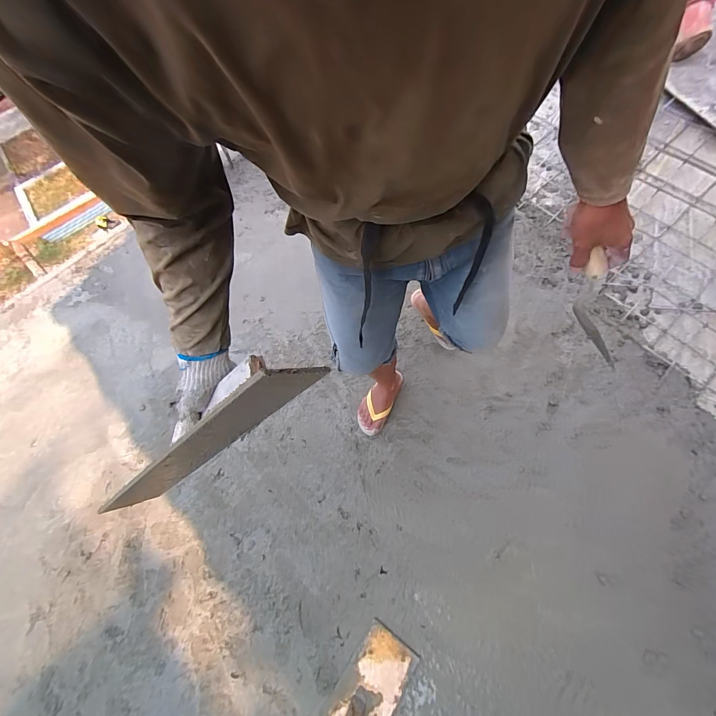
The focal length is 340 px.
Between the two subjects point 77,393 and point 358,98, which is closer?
point 358,98

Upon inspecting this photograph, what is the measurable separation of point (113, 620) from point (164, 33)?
1.510 meters

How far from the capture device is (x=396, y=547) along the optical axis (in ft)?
3.587

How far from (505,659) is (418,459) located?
0.581 metres

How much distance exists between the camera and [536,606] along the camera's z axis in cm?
101.3

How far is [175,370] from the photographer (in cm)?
142.3

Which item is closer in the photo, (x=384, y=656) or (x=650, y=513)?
(x=384, y=656)

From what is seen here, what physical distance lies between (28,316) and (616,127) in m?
2.208

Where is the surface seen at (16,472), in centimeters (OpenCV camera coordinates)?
(-130.7, 44.0, 132.1)

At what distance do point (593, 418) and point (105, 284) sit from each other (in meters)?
2.158

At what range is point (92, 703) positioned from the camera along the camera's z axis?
1.000 meters

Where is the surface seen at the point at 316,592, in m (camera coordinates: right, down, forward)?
(-0.129, 0.721, 1.060)

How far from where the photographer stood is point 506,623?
99.8 centimetres

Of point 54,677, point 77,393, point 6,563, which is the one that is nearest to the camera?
point 54,677

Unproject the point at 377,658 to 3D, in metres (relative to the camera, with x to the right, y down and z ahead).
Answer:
(0.055, 0.851, 0.975)

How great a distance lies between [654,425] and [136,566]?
6.007 ft

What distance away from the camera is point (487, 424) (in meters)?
1.233

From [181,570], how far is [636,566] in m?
1.406

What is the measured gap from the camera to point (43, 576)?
1.146 metres

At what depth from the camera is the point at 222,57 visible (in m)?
0.173

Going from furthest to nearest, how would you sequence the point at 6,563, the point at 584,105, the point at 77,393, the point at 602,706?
the point at 77,393 → the point at 6,563 → the point at 602,706 → the point at 584,105

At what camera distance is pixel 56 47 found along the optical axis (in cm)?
16.8

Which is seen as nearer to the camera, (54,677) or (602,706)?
(602,706)
